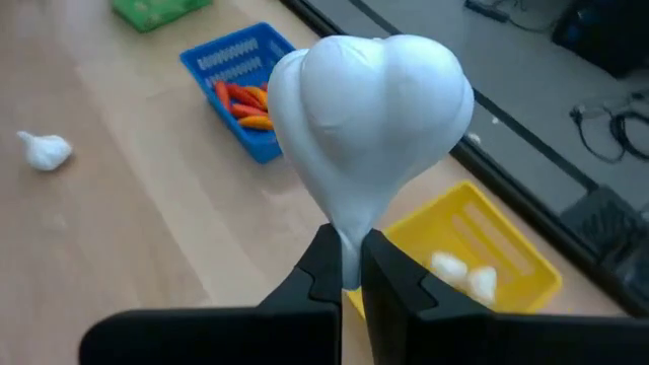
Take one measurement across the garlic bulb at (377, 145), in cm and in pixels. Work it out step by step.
True size ≈ 5.7 cm
Edge pixels: (302, 180), (473, 103)
Size in pixels = √((473 − 302)² + (180 − 103)²) = 188 px
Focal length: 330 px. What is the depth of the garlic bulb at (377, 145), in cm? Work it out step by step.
Distance = focal length × true size ÷ size in pixels = 330 × 5.7 ÷ 188 = 10.0 cm
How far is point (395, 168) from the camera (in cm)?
10.0
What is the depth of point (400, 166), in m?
0.100
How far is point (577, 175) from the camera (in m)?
1.446
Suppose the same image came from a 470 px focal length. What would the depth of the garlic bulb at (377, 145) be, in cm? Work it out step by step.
Distance = focal length × true size ÷ size in pixels = 470 × 5.7 ÷ 188 = 14.2 cm
